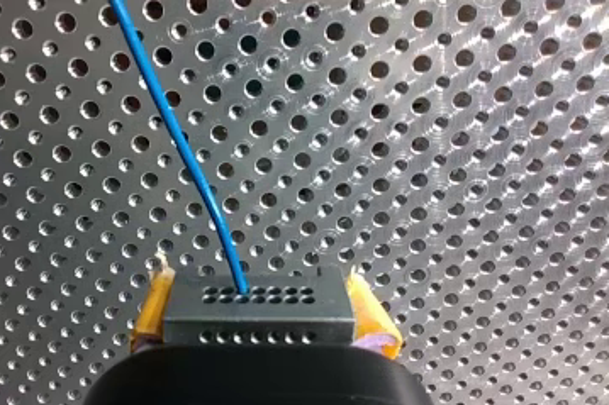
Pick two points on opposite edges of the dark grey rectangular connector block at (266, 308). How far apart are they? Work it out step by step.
True size: about 3.9 cm
Opposite edges: (167, 308), (350, 308)
Size in pixels = 350 - 167 = 183 px
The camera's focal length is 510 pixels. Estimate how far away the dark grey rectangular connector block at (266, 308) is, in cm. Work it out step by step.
Distance from the camera = focal length * true size / size in pixels = 510 * 3.9 / 183 = 10.9 cm
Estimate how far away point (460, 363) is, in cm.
33.2
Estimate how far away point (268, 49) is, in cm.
23.9
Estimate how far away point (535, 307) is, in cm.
31.1
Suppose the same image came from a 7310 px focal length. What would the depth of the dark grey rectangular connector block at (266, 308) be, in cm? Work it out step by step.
Distance from the camera = focal length * true size / size in pixels = 7310 * 3.9 / 183 = 155.8 cm
